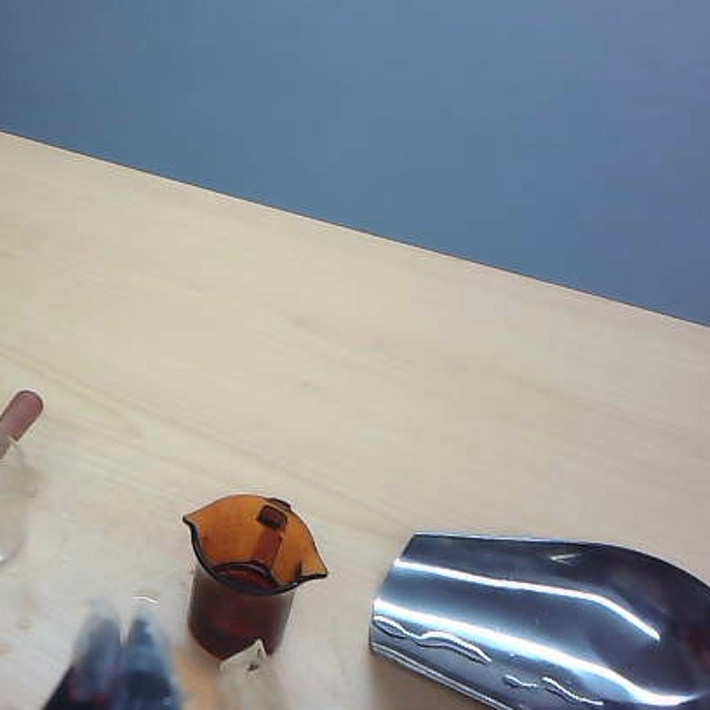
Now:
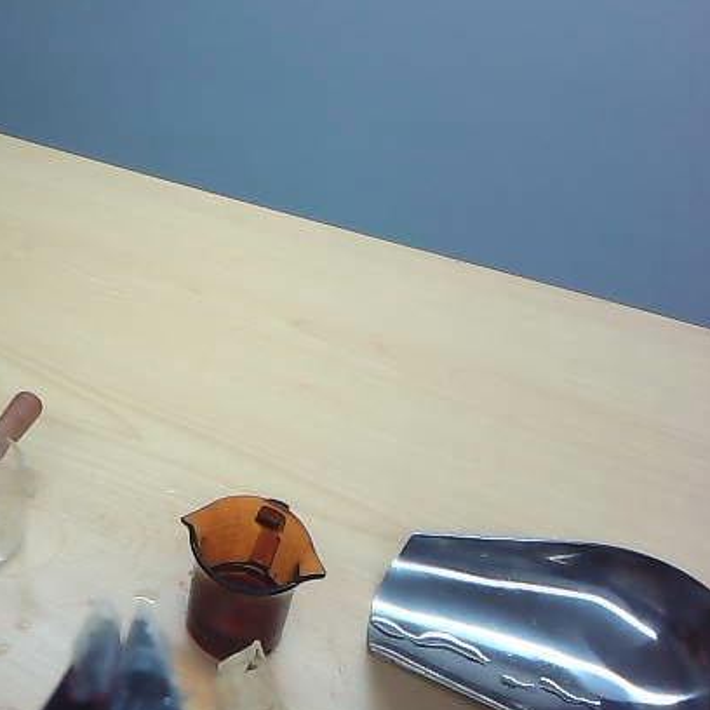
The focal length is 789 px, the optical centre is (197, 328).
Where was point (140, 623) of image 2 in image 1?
[140, 623]
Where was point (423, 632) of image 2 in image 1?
[425, 632]
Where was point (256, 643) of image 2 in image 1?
[258, 642]
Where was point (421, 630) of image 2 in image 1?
[423, 630]
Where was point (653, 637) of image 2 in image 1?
[655, 638]
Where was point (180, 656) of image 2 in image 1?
[180, 656]
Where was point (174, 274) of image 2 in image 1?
[176, 272]
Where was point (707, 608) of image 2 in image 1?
[709, 608]
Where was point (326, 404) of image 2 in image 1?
[327, 403]
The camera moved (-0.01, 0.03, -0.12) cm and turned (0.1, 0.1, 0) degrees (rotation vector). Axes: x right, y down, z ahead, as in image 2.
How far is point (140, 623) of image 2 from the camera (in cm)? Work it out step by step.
Same point in image 1: (140, 623)
Lens distortion: small
Corrected for the turn = (140, 623) rotated by (-0.1, -0.1, 0) degrees = (139, 625)
Shift in y = 625 - 623 = 2 px, too small to triangulate
Depth ~ 40.6 cm
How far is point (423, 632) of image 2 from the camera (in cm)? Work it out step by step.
Same point in image 1: (425, 632)
Lens distortion: small
Corrected for the turn = (425, 632) rotated by (-0.1, -0.1, 0) degrees = (424, 633)
Shift in x = 424 - 423 = 1 px, too small to triangulate
Depth ~ 40.7 cm
